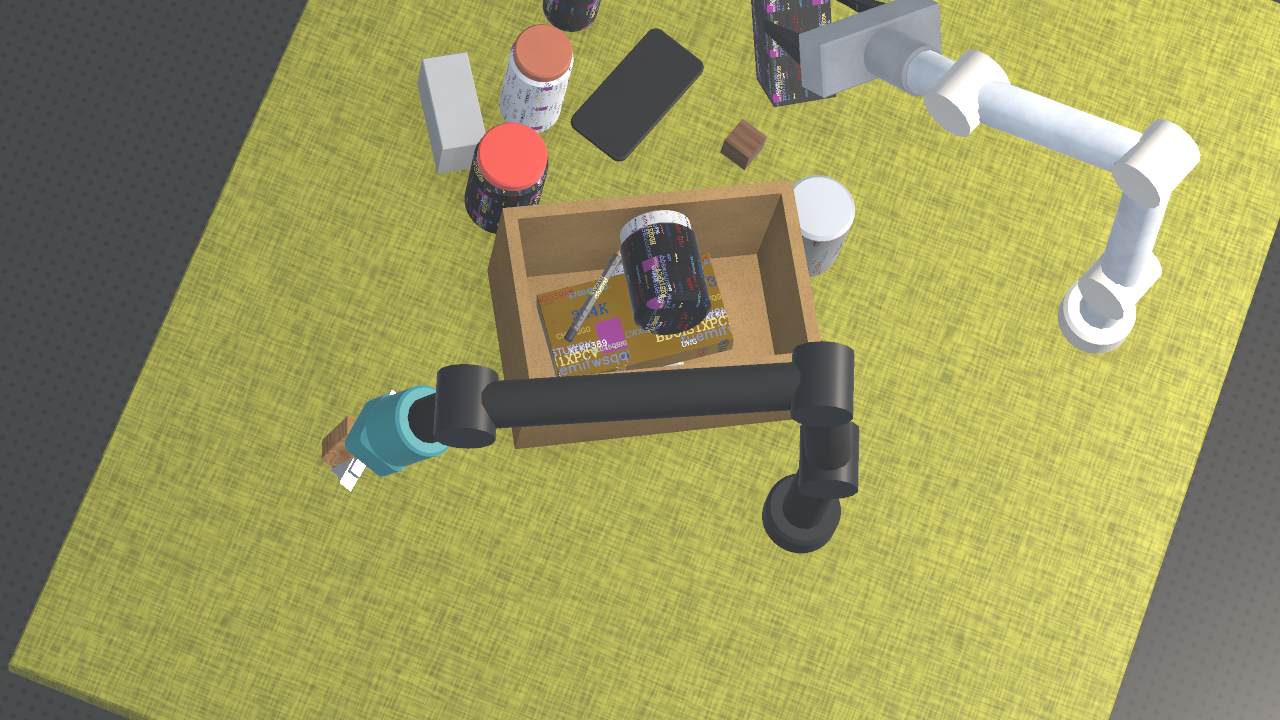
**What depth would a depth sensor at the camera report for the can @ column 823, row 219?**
4.39 m

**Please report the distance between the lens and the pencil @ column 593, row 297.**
4.33 m

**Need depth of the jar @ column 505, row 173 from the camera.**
4.35 m

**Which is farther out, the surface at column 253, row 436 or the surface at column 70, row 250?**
the surface at column 70, row 250

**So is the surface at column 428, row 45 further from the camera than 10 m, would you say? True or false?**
false

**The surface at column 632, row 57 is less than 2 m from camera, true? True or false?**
false

